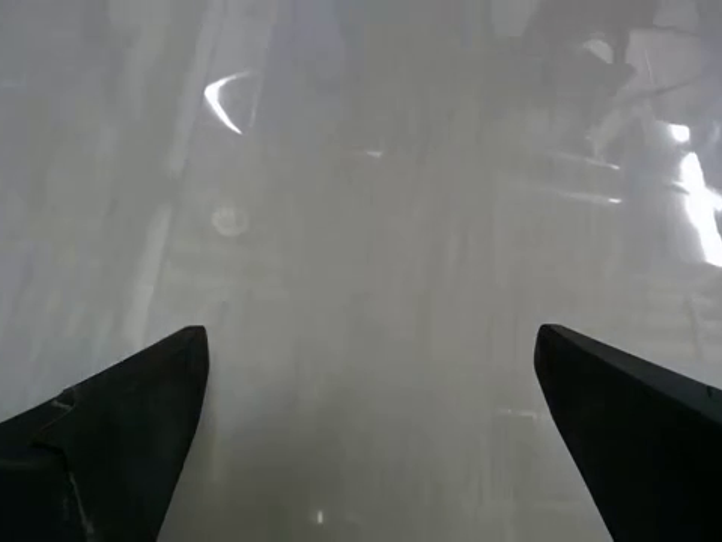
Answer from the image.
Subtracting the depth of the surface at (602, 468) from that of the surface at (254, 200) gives six centimetres.
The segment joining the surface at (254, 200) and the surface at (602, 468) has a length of eleven centimetres.
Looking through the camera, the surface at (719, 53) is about twenty-four centimetres away.
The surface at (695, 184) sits twenty centimetres from the camera.
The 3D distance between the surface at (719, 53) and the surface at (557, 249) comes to sixteen centimetres.
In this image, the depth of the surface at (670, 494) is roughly seven centimetres.
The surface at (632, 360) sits nine centimetres from the camera.
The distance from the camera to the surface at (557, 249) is seventeen centimetres.
